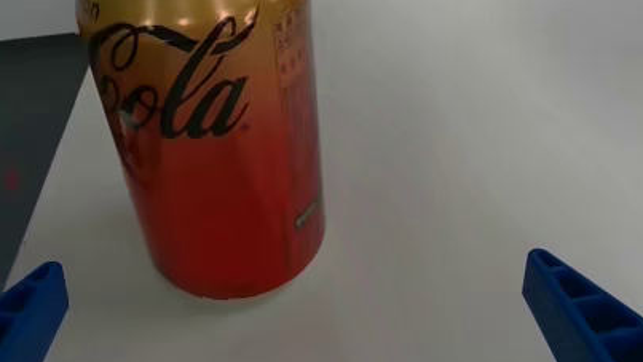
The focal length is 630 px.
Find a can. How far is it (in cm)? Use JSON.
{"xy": [200, 47], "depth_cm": 15.1}
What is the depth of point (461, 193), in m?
0.247
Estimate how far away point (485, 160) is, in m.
0.264
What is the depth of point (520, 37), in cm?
34.8
